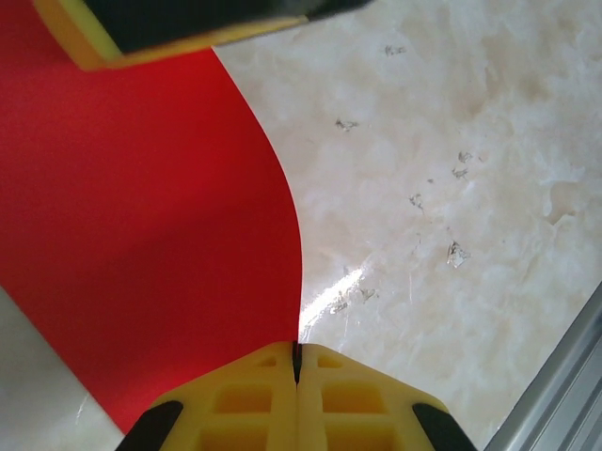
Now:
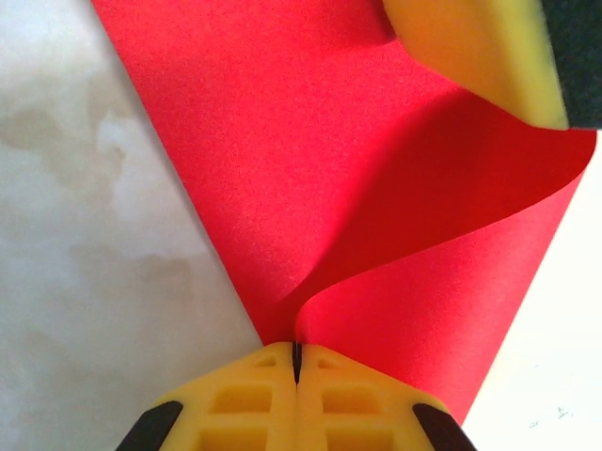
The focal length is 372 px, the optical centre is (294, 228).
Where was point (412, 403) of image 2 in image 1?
on the gripper
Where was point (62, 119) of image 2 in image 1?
out of view
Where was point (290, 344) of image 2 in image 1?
on the gripper
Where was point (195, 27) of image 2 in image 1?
out of view
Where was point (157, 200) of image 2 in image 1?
out of view
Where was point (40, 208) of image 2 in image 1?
out of view
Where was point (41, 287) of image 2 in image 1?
out of view
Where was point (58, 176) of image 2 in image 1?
out of view
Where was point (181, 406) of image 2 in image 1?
on the gripper
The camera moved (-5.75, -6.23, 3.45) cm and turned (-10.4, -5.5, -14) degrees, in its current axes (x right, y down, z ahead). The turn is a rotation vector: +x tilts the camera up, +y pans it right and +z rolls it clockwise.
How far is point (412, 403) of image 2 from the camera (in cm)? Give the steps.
Same point in image 1: it moves with the camera, so can't triangulate
Depth ≈ 6.3 cm
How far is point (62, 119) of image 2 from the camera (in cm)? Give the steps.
Same point in image 1: out of view, so can't triangulate
Depth ≈ 6.8 cm
